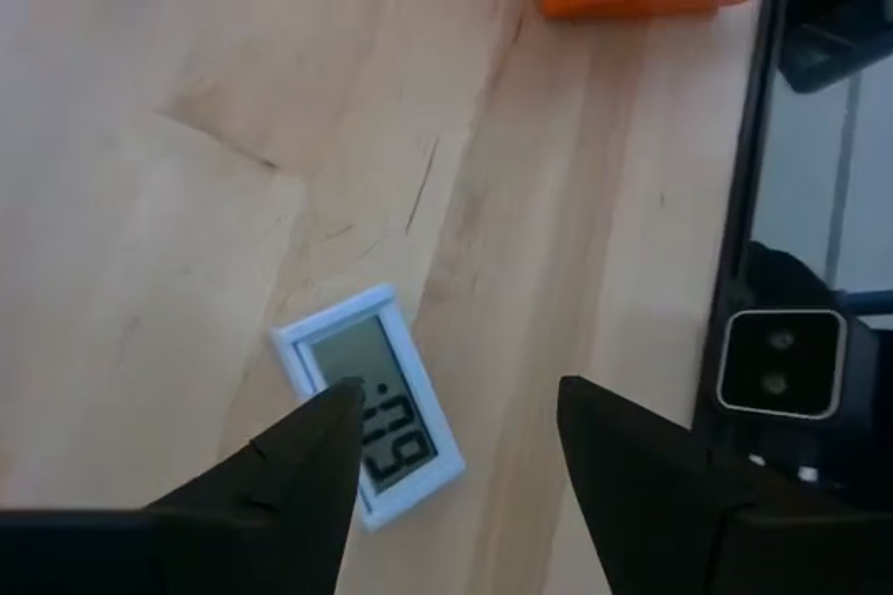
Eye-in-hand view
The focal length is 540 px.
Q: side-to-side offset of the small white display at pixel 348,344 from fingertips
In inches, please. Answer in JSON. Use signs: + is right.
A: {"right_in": -1.2}
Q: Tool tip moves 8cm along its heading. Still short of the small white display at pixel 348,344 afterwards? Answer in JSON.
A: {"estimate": false}
